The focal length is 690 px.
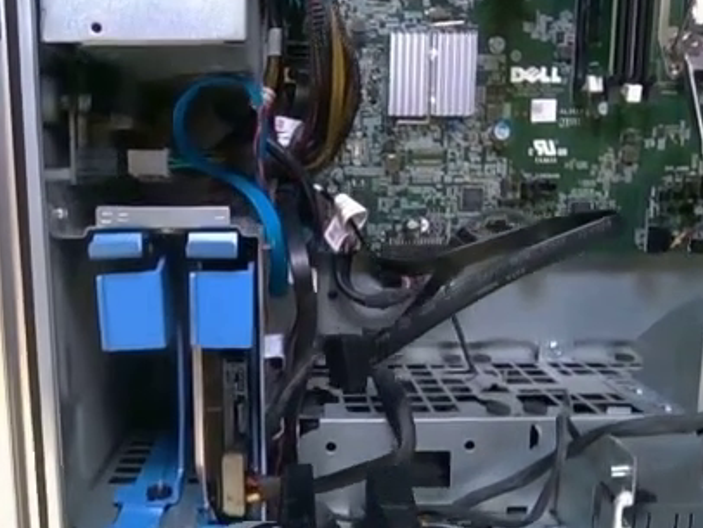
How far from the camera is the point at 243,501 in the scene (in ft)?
0.770

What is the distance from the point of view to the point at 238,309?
0.226m

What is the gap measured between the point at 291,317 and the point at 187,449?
7.1 cm

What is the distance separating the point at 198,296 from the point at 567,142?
0.758 ft

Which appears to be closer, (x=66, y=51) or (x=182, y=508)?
(x=66, y=51)

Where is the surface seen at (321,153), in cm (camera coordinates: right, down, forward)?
(-1.4, -4.8, 29.8)

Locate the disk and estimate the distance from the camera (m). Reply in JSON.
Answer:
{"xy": [229, 445], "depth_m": 0.239}

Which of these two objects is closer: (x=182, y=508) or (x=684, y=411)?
(x=182, y=508)

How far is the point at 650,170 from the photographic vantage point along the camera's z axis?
0.378 metres

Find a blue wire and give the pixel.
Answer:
(180, 132)

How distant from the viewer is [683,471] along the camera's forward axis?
12.34 inches

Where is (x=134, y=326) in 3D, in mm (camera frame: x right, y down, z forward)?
(-73, 21, 223)

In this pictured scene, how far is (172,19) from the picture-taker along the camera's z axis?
7.96 inches

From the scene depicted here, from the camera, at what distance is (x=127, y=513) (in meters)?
0.244

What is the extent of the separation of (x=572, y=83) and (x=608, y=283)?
112 millimetres

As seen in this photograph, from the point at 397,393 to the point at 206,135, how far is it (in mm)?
139

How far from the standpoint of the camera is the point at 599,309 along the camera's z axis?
399mm

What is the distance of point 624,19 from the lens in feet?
1.157

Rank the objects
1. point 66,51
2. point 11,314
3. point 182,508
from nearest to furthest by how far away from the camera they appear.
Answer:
point 66,51, point 182,508, point 11,314
